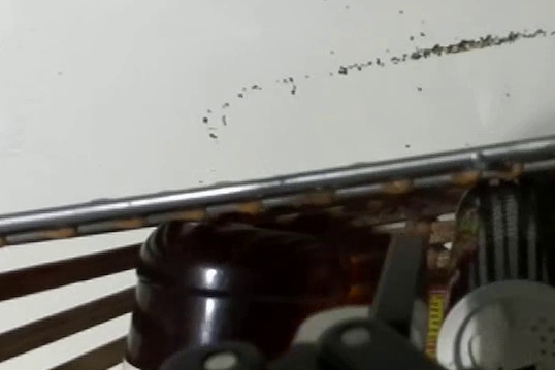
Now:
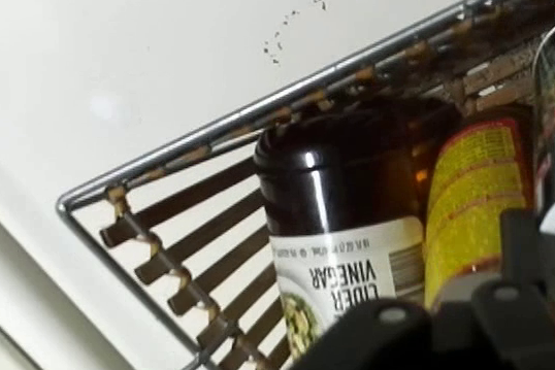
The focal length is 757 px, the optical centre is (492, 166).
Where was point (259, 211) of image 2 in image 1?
[122, 319]
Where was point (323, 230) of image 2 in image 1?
out of view
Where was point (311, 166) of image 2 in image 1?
[209, 289]
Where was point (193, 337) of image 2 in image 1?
out of view
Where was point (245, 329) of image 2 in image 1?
out of view
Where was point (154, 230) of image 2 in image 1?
out of view
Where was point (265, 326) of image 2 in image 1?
out of view
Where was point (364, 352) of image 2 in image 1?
on the gripper
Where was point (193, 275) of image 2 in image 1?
out of view
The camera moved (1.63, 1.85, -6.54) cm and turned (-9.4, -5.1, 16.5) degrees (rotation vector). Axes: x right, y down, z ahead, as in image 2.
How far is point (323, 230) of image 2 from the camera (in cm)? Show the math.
Match in image 1: out of view, so can't triangulate
Estimated depth ≈ 30.2 cm
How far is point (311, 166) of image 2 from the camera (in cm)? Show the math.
Match in image 1: (209, 289)
Lens distortion: small
Without the rotation = (209, 289) rotated by (9.4, 5.1, -16.5) degrees = (314, 226)
Shift in y = 226 - 166 = 60 px
Pixels from centre = 226 - 166 = 60 px
Depth = (focal length * move down - pixels from centre * move ahead) / shift = (757 * 1.85 - 60 * (-6.54)) / 60 = (1400.45 - (-392.4)) / 60 = 1792.85 / 60 = 29.9 cm
